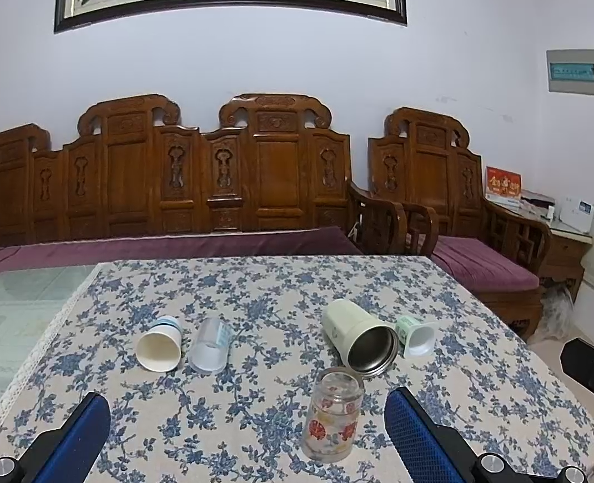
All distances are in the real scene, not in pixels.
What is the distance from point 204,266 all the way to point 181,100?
1.023 metres

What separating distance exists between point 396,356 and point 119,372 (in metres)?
0.438

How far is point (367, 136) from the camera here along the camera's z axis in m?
1.669

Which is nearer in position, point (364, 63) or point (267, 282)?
point (267, 282)

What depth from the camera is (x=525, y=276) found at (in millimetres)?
1230

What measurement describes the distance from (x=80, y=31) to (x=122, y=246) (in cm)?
120.5

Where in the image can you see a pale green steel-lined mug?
[359,336]

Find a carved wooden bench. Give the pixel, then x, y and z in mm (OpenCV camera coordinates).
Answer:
[194,196], at (-465, -215, 1521)

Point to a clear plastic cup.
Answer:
(212,345)

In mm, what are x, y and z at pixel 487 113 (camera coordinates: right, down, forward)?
(1152, -800, 1719)

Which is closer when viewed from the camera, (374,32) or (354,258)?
(354,258)

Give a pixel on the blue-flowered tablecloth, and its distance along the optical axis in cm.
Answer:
(227,481), 30.2 cm

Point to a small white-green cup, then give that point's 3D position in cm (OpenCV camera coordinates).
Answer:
(416, 335), at (21.0, 15.3, 54.7)

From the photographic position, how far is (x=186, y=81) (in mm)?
1460

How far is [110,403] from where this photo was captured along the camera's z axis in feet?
1.266

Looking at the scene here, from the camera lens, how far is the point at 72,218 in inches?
56.02

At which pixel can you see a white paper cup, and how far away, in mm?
(161,346), 465 mm

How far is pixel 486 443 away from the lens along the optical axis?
35.9 centimetres

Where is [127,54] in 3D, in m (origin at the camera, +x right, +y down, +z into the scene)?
(-0.778, -0.968, 1.361)

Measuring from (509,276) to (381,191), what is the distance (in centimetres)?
75.2

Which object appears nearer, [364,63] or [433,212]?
[433,212]

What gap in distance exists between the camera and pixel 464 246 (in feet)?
4.955

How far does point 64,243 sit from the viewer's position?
52.80 inches
